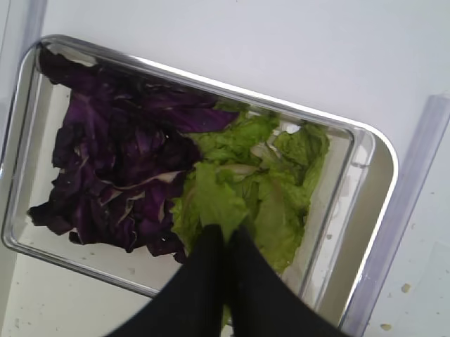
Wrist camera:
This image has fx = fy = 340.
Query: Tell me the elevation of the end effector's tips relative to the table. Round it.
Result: The drop is 13 cm.
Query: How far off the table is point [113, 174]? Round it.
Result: Its height is 2 cm.
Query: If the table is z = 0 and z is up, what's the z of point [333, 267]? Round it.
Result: It's 0 cm up.
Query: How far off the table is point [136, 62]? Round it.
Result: Its height is 2 cm.
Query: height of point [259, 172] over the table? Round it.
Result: Its height is 2 cm.
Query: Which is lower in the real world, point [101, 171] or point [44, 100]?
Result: Point [44, 100] is lower.
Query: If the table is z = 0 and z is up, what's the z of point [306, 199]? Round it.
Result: Its height is 2 cm.
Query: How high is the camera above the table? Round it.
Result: It's 25 cm up.
